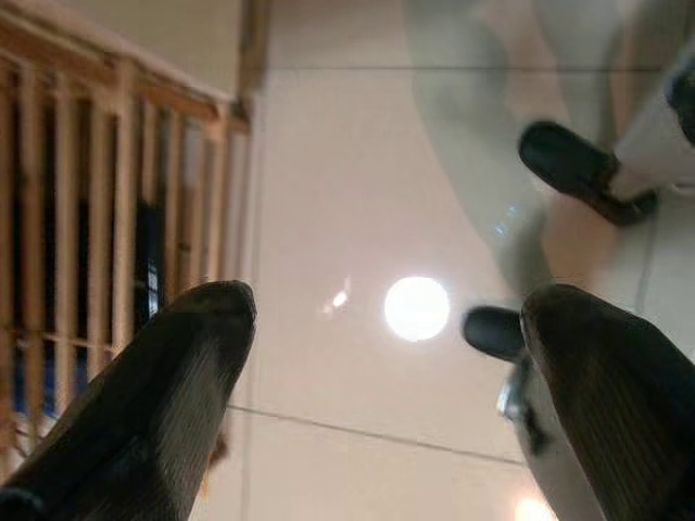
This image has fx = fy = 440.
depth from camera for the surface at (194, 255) About 68.5 cm.
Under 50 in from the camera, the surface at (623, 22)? Yep.
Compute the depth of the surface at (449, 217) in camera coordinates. About 63.4 cm.
